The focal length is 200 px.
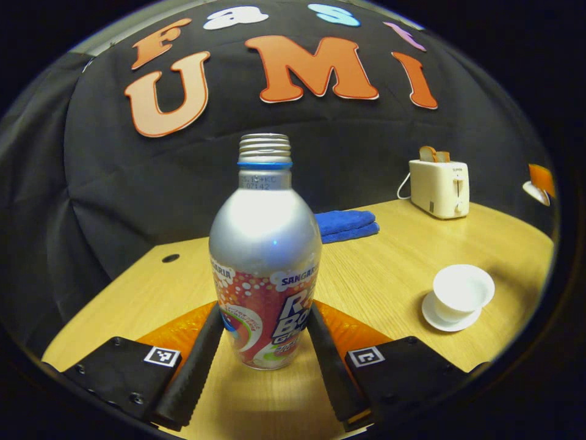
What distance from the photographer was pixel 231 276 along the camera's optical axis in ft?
0.264

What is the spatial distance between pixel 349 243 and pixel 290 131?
32.1cm

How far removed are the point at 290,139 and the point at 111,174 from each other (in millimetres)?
517

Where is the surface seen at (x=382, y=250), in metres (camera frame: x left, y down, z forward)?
(-0.163, 0.060, 0.322)

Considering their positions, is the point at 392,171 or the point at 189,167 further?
the point at 392,171

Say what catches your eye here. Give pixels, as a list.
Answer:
- water bottle (265,256)
- open teacup (461,293)

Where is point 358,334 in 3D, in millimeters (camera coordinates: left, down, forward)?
(-40, 71, 87)

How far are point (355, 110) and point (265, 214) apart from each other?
20.99 inches

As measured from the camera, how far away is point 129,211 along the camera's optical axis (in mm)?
417

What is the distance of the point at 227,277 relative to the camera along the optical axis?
82 millimetres

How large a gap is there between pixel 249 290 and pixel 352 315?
164 mm

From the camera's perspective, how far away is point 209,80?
0.331 meters

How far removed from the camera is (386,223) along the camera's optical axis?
43.5 centimetres

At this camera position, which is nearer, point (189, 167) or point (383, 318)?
point (383, 318)

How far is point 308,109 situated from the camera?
0.416 metres

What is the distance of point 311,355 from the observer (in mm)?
143

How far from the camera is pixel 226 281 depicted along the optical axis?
8.4cm
